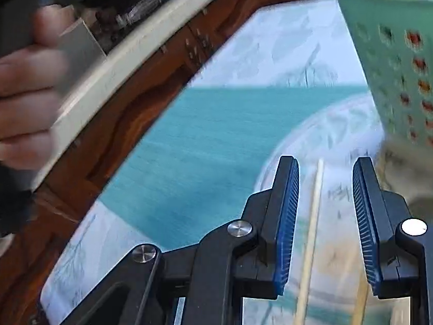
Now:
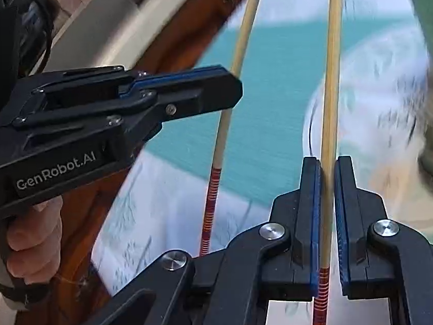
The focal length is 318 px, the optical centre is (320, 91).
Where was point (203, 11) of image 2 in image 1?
[169, 67]
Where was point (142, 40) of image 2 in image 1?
[106, 89]
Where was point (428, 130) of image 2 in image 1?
hidden
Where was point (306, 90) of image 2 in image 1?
[259, 157]
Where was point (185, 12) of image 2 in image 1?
[152, 65]
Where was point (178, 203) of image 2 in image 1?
hidden
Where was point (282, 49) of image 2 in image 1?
[239, 114]
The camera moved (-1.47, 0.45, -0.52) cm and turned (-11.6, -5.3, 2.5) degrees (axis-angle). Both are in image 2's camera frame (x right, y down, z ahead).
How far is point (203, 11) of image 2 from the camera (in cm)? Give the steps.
Same point in image 1: (169, 67)
Lens distortion: too large to triangulate
Depth: about 55.7 cm
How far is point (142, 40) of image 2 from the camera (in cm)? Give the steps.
Same point in image 1: (106, 89)
Lens distortion: too large to triangulate
Depth: about 44.3 cm
